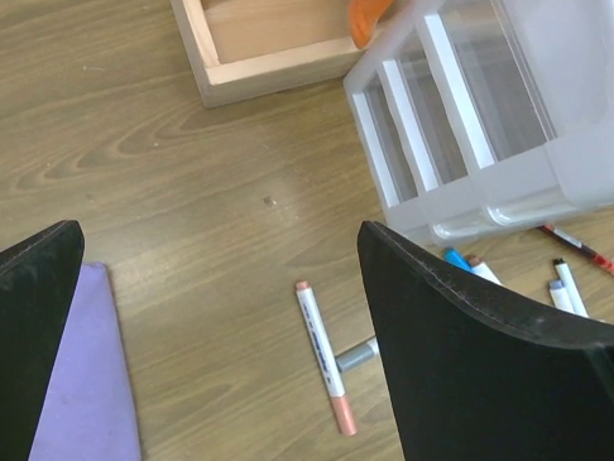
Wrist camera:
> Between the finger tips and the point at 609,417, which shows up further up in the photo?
the finger tips
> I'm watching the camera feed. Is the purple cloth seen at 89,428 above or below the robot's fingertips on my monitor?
below
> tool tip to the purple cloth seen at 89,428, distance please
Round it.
10 inches
